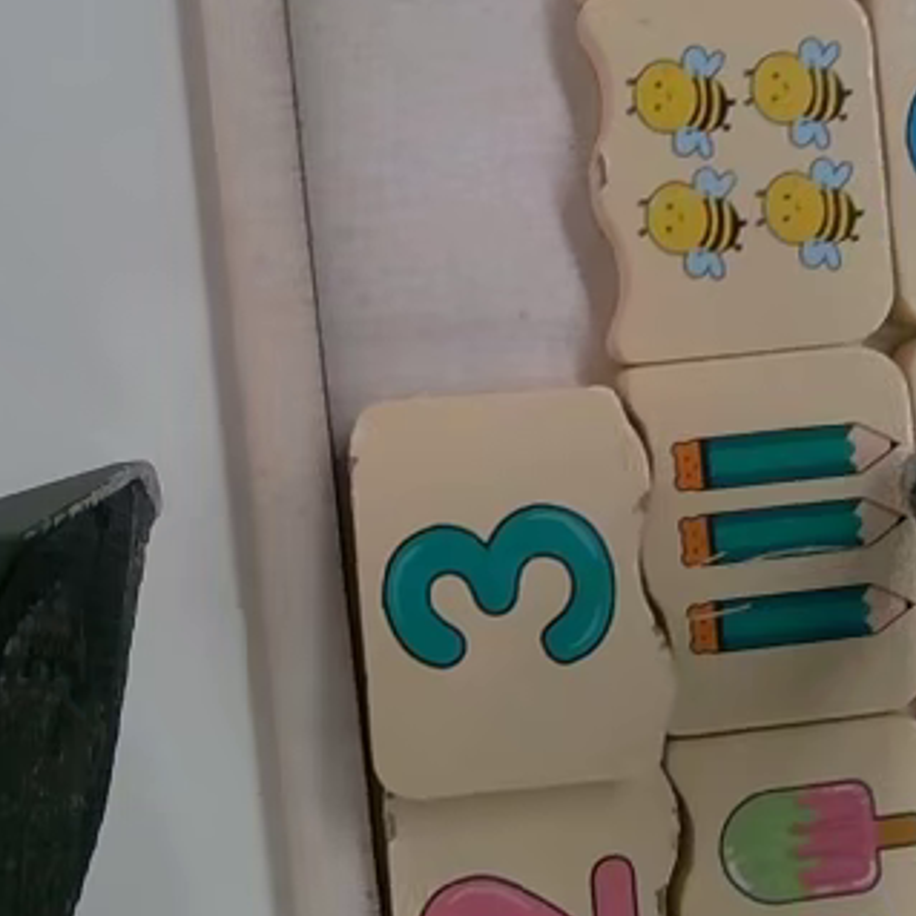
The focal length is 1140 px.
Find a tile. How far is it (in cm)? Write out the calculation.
Position in the image: (509, 636)
Endpoints: (496, 396), (526, 785)
Size in pixels = √((526 - 496)² + (785 - 396)²) = 390 px
Real size ≈ 3.6 cm
Distance from the camera = focal length × real size / size in pixels = 1140 × 3.6 / 390 = 10.5 cm
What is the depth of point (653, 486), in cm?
10.8
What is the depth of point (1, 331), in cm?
10.9
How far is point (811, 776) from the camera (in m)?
0.108
